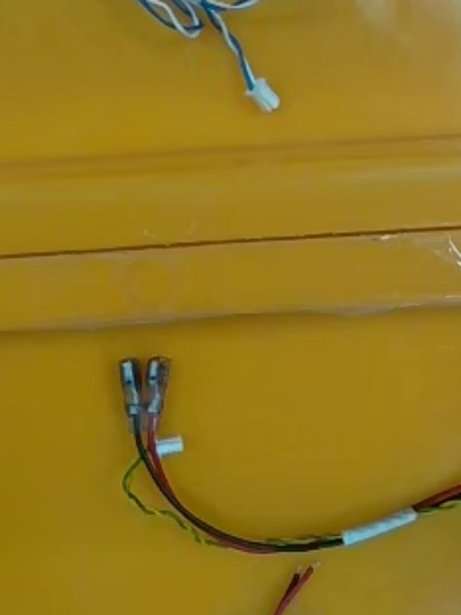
(1) Tell me the distance from the camera to pixel (x=255, y=428). [inches]
Solution: around 9.4 in
(2) Which one is more in the foreground, pixel (x=365, y=269) or pixel (x=452, y=44)?
Solution: pixel (x=365, y=269)
(3) Estimate depth: pixel (x=339, y=44). [inches]
Solution: around 8.8 in
(4) What's nearer the camera in this picture, pixel (x=243, y=198) or pixel (x=245, y=434)?
Solution: pixel (x=243, y=198)
(5) Range to pixel (x=2, y=365)? [inches]
Solution: around 8.9 in
(6) I want to know how far pixel (x=245, y=434) is from pixel (x=365, y=269). [inches]
Solution: around 3.4 in
(7) Not the pixel distance, the real one: how far is pixel (x=2, y=365) from pixel (x=339, y=44)? [inches]
Solution: around 5.2 in
(8) Report the point-to-point distance between pixel (x=255, y=428) and pixel (x=243, y=198). [inches]
Solution: around 3.8 in
